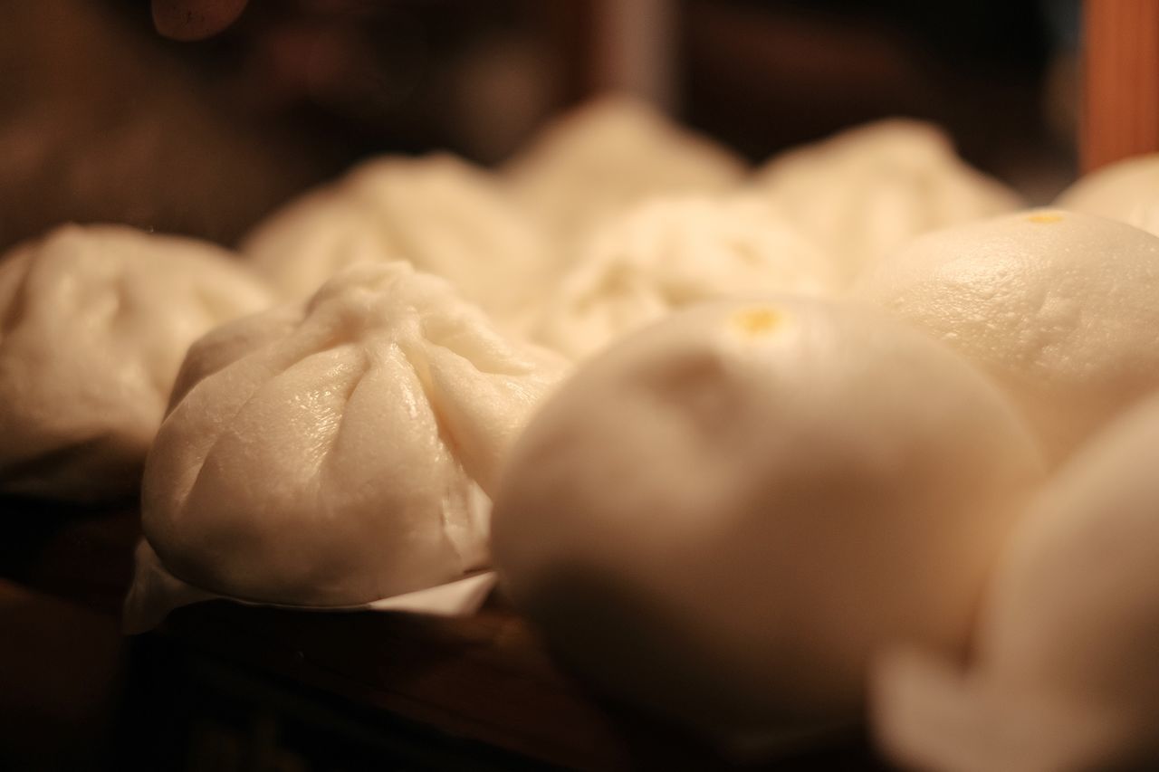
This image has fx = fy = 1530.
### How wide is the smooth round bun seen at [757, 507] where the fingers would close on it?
4 inches

